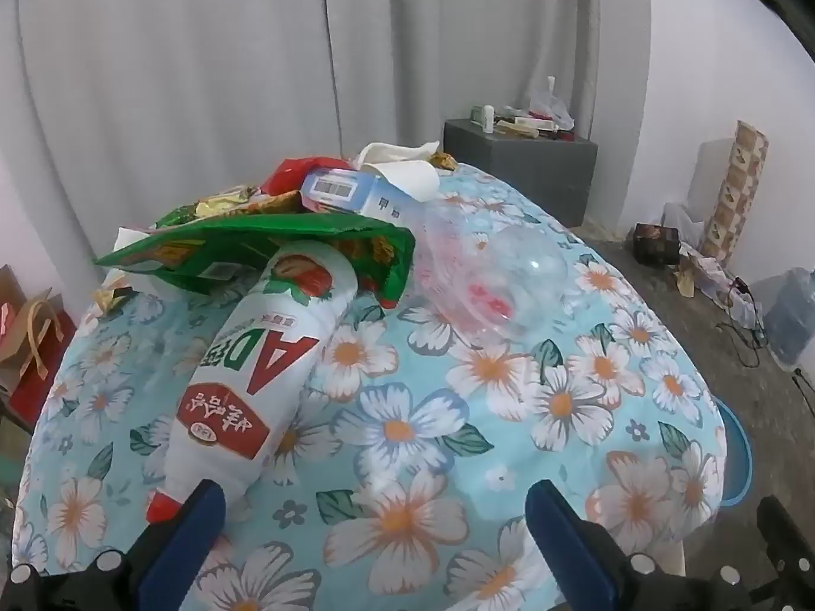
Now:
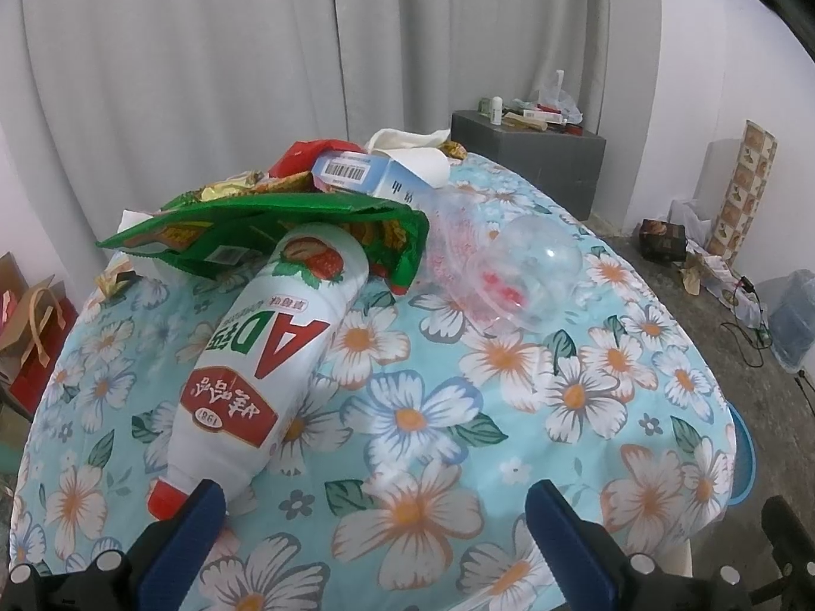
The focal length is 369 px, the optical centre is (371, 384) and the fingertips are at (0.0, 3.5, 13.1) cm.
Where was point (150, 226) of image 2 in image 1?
[144, 245]
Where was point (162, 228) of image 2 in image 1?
[157, 247]
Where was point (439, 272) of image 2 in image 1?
[427, 285]
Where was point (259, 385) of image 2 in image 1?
[251, 400]
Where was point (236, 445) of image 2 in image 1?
[230, 458]
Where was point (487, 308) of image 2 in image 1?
[474, 320]
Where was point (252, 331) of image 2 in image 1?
[244, 348]
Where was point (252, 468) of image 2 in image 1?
[247, 479]
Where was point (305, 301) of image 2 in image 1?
[295, 318]
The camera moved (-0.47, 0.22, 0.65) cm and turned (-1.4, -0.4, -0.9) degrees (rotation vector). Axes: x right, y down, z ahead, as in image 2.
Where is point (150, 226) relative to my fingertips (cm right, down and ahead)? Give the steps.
Match in image 1: (144, 245)
Lens distortion: too large to triangulate
Depth ≈ 20.9 cm
Right of the camera ≈ -15.6 cm
Down from the camera ≈ -11.2 cm
Offset = (right, down, depth) - fingertips = (-15.6, -11.2, 20.9) - (0.0, 3.5, 13.1) = (-15.6, -14.7, 7.8) cm
Between the fingers? no
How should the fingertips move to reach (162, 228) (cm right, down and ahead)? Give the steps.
Match in image 1: (157, 247)
Lens distortion: too large to triangulate
Depth ≈ 21.5 cm
Right of the camera ≈ -14.8 cm
Down from the camera ≈ -11.1 cm
Offset = (right, down, depth) - fingertips = (-14.8, -11.1, 21.5) - (0.0, 3.5, 13.1) = (-14.8, -14.6, 8.4) cm
Between the fingers? no
